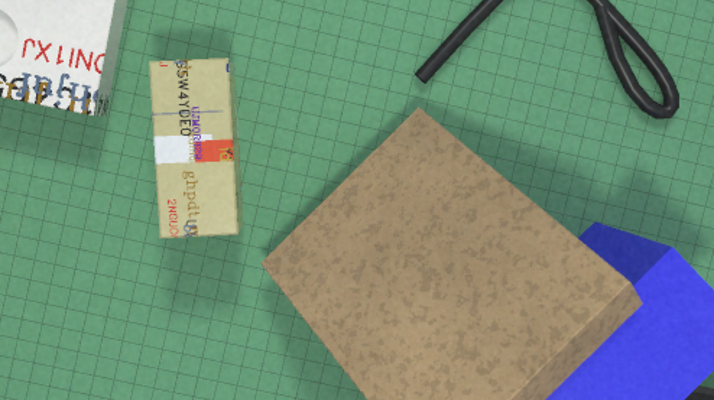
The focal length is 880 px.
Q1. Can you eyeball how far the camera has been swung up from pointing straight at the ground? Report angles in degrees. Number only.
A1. 7

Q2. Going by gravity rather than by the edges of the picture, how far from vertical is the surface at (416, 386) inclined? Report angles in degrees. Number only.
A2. 44

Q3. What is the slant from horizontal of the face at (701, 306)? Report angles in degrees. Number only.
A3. 0

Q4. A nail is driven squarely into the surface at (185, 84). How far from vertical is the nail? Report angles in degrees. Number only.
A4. 0

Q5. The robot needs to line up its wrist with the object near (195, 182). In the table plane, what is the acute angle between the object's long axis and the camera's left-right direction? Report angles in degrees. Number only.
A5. 87

